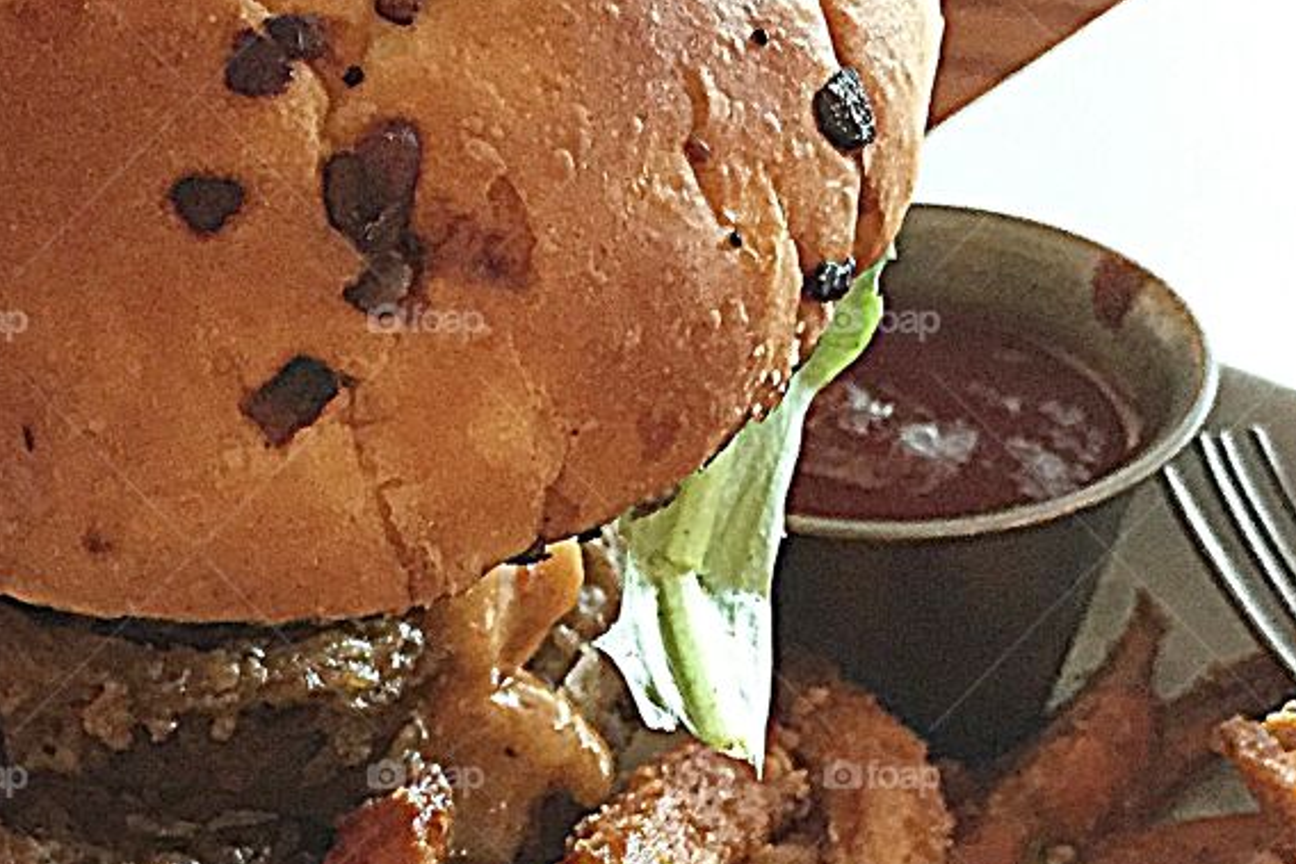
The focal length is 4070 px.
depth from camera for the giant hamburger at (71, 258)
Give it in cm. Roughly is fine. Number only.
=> 30
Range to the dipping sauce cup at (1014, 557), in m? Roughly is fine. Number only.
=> 0.40
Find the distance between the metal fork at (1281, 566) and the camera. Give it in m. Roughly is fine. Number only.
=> 0.42
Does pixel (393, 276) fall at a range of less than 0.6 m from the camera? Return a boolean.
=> True
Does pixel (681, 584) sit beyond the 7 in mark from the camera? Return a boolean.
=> True
